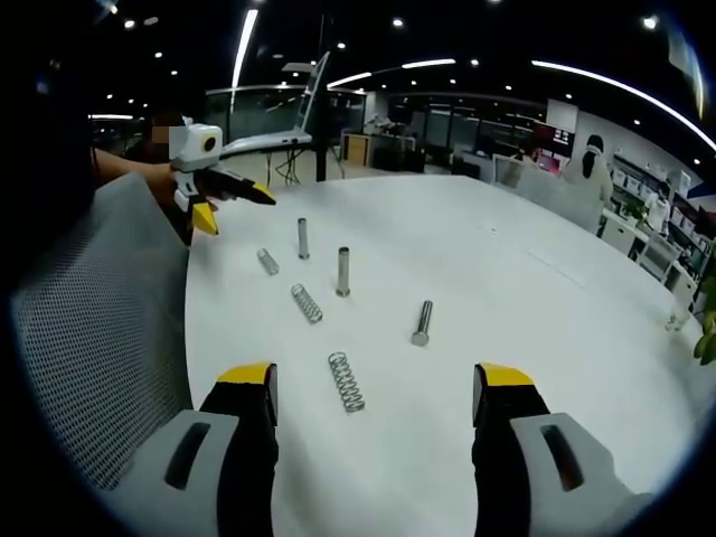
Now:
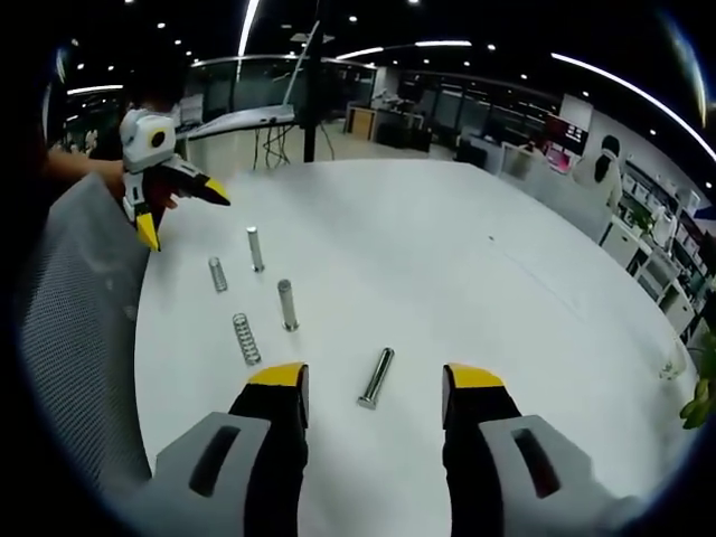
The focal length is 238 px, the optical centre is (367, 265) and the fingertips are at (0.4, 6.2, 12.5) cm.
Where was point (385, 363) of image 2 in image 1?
[428, 310]
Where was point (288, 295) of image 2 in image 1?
[345, 261]
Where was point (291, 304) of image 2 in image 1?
[347, 269]
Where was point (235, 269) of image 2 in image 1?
[281, 258]
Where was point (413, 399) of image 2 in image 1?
[453, 353]
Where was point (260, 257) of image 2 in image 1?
[306, 246]
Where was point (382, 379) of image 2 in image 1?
[428, 320]
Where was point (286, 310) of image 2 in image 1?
[342, 276]
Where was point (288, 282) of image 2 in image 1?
[346, 248]
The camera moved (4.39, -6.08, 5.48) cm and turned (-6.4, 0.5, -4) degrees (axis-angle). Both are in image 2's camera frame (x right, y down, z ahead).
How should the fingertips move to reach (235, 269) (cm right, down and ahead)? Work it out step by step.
Match in image 1: (281, 258)
Lens distortion: too large to triangulate
Depth by eye ≈ 27.0 cm
Right of the camera ≈ -16.8 cm
Down from the camera ≈ 0.4 cm
From the fingertips = (right, down, depth) − fingertips = (-16.8, 0.4, 27.0) − (0.4, 6.2, 12.5) = (-17.2, -5.8, 14.5) cm
Between the fingers? no
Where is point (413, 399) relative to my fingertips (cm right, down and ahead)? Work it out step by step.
Match in image 1: (453, 353)
Lens distortion: too large to triangulate
Depth by eye ≈ 17.8 cm
Right of the camera ≈ 3.9 cm
Down from the camera ≈ 11.5 cm
From the fingertips = (right, down, depth) − fingertips = (3.9, 11.5, 17.8) − (0.4, 6.2, 12.5) = (3.5, 5.3, 5.3) cm
Between the fingers? no
